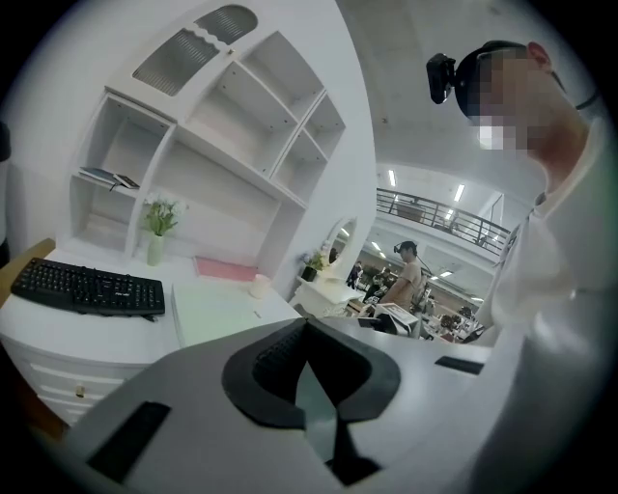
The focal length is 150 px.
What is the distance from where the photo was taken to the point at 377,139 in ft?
12.590

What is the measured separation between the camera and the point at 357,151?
131.8 cm

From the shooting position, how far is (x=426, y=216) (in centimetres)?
349.4

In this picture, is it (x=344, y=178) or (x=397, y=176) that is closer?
(x=344, y=178)

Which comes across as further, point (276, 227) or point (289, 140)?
point (276, 227)

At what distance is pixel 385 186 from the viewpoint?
4312 mm

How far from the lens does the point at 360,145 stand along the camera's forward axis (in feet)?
4.318

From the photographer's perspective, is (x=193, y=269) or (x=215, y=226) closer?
(x=193, y=269)

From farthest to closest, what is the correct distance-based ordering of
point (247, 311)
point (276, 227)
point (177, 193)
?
point (276, 227)
point (177, 193)
point (247, 311)

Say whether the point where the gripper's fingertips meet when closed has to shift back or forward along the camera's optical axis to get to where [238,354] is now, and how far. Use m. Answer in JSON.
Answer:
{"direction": "back", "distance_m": 0.052}

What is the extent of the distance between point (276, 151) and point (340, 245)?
1.337 metres

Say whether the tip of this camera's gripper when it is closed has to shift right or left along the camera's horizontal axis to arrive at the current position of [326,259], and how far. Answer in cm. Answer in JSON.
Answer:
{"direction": "right", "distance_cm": 20.5}

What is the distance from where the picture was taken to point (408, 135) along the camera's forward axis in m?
3.232

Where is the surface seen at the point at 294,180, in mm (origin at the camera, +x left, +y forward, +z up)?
(70, 888, 434)

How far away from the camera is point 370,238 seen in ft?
14.861

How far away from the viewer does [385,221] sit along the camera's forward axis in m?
4.049

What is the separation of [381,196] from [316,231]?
161.97 inches

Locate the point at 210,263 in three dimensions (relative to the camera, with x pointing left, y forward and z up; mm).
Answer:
(491, 677, -82)

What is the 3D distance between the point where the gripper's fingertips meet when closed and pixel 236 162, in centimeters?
59.9

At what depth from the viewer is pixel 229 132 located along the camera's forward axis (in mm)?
545

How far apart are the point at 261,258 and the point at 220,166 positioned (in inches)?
23.10

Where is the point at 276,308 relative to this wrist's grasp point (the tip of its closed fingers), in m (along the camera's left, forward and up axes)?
(0.142, 0.526, -0.225)

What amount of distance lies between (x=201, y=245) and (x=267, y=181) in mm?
478

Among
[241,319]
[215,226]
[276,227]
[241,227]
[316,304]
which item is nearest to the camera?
[241,319]

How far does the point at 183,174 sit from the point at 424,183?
17.797 ft

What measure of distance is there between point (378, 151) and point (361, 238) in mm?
3823

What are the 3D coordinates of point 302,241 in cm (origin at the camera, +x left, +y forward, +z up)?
(2.6, 122.0, 5.3)
